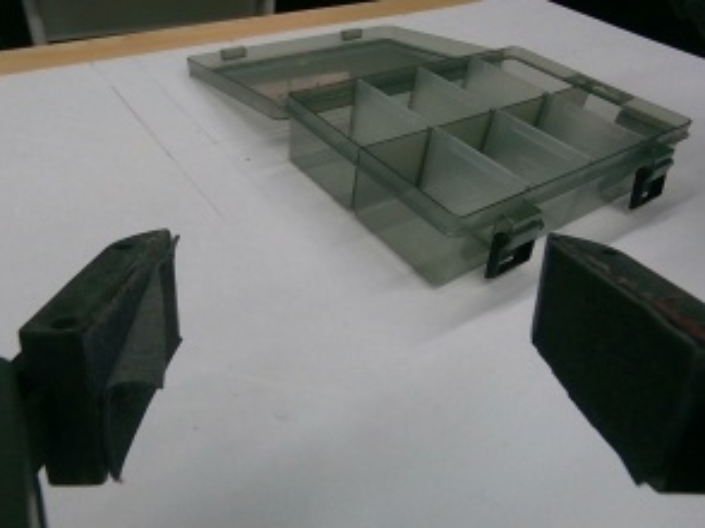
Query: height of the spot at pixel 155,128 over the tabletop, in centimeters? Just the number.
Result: 0
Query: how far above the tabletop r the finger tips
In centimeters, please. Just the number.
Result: 9
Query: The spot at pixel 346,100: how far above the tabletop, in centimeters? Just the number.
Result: 3
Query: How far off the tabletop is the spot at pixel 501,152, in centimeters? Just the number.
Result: 2
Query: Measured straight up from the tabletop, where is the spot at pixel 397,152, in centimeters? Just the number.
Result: 3
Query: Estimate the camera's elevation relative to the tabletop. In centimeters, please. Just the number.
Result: 17
